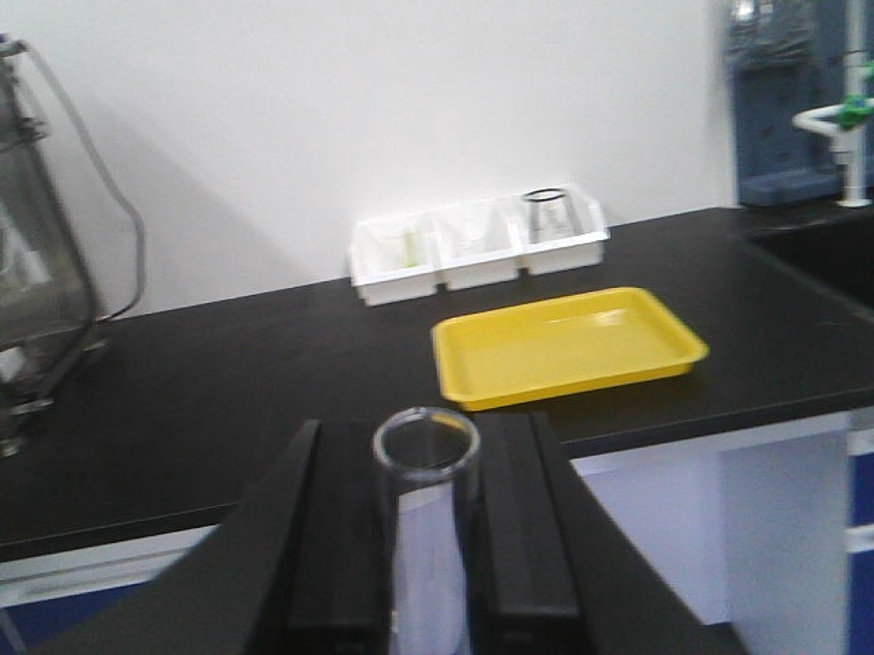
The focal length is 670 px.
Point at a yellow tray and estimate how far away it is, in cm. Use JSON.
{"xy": [571, 344], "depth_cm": 98.0}
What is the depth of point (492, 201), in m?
1.405
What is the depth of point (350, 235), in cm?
142.9
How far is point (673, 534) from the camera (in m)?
1.267
